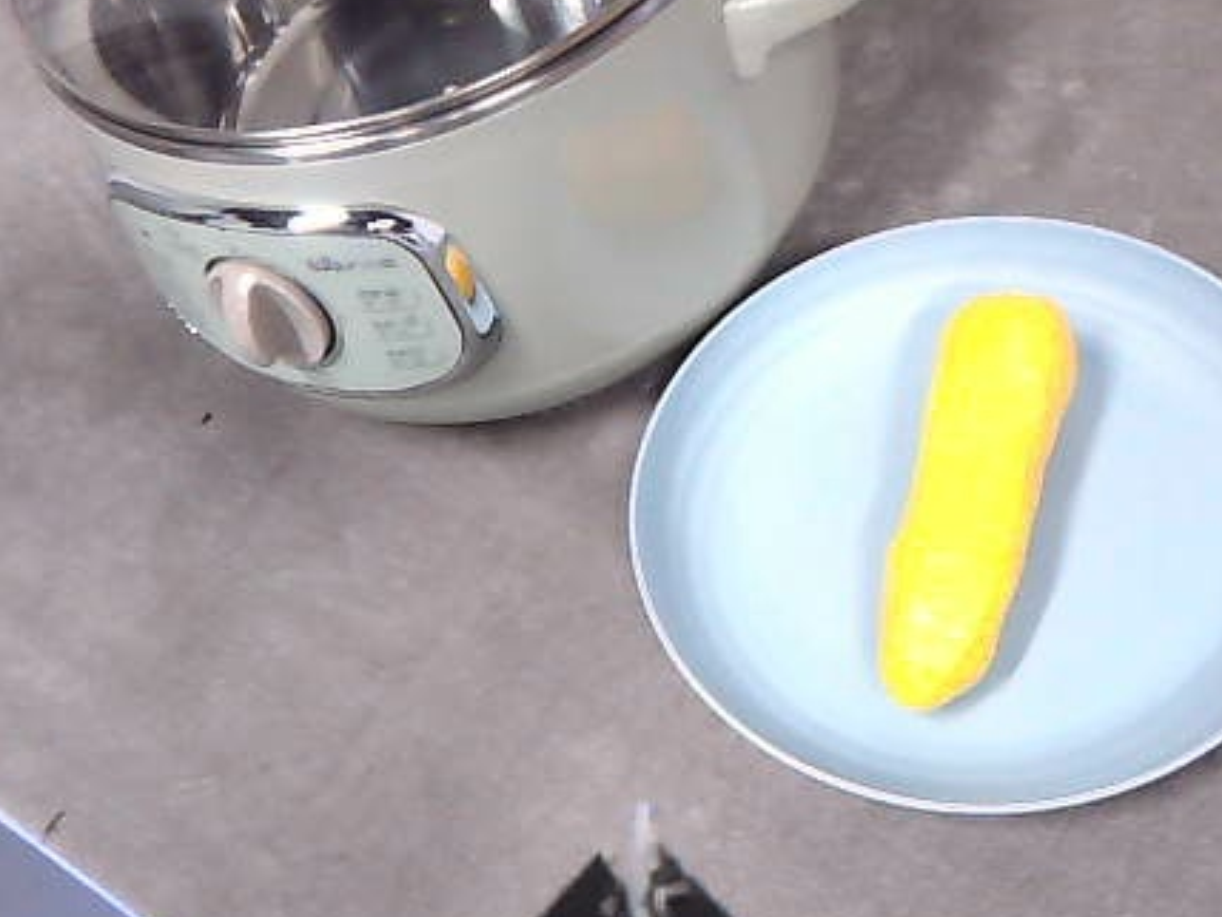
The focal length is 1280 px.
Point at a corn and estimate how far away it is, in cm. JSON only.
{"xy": [975, 496], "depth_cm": 35.6}
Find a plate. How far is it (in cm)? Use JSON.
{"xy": [759, 568], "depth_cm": 39.4}
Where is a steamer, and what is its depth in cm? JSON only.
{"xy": [559, 209], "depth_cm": 35.1}
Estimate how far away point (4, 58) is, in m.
0.60
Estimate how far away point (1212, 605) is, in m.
0.36
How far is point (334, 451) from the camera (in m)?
0.46
